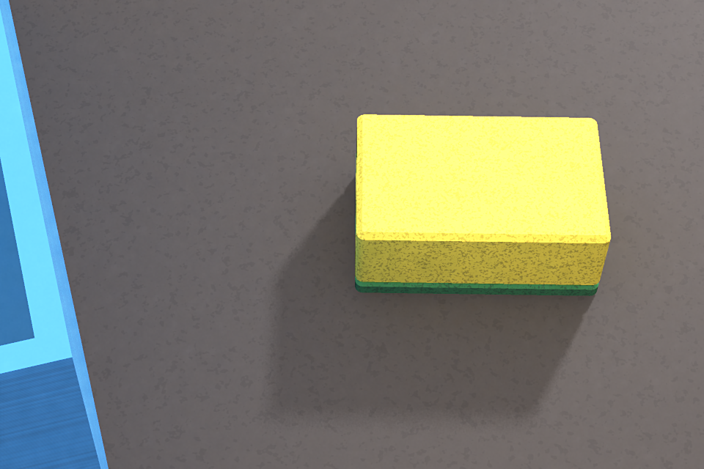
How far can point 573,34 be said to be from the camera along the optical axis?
24.60 inches

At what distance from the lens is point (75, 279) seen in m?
0.55

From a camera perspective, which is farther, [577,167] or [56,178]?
[56,178]

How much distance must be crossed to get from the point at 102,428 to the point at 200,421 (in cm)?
3.4

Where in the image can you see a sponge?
(479, 205)

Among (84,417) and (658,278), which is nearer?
(84,417)

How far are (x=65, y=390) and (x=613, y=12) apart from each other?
369mm

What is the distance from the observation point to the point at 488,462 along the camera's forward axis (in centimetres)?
50.4

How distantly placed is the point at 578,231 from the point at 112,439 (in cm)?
17.6

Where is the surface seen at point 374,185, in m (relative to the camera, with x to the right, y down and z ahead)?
(0.008, -0.017, 0.529)

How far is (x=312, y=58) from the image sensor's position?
614 millimetres

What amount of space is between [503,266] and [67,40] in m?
0.21

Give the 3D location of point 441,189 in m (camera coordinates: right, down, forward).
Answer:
(0.032, -0.016, 0.528)

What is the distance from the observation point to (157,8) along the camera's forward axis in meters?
0.63

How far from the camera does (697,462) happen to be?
0.51 meters

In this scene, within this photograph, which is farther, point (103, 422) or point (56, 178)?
point (56, 178)

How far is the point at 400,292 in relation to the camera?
54.3 centimetres

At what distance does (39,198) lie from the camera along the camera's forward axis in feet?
1.16
